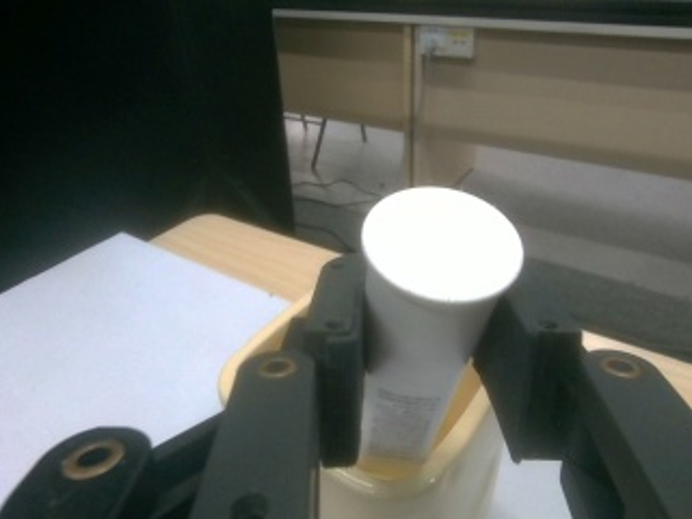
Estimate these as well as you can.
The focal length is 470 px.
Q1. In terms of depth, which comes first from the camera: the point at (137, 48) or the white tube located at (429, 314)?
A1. white tube located at (429, 314)

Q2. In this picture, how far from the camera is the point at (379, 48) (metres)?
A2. 1.51

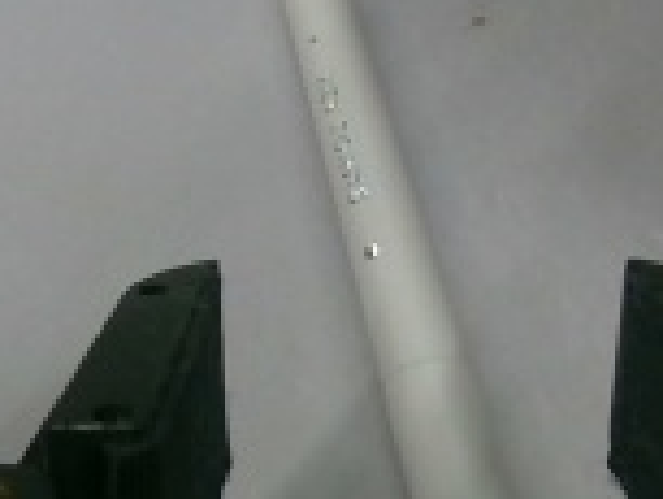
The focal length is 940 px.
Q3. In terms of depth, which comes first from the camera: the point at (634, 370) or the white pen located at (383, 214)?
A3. point at (634, 370)

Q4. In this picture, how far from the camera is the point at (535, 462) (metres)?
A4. 0.13

